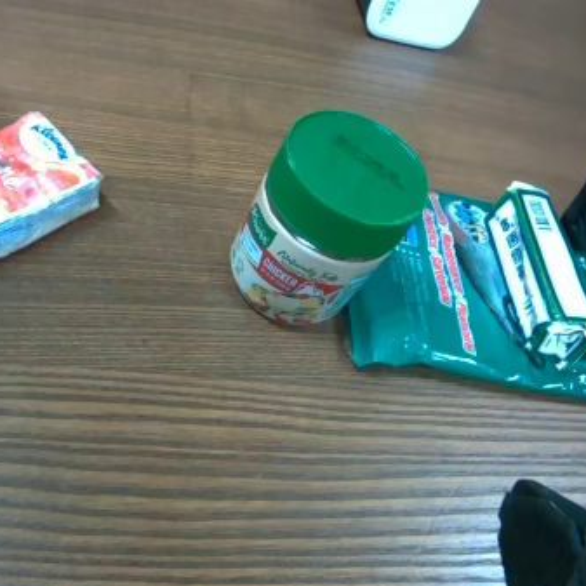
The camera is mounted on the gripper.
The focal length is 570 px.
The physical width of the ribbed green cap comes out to 6.0 cm.
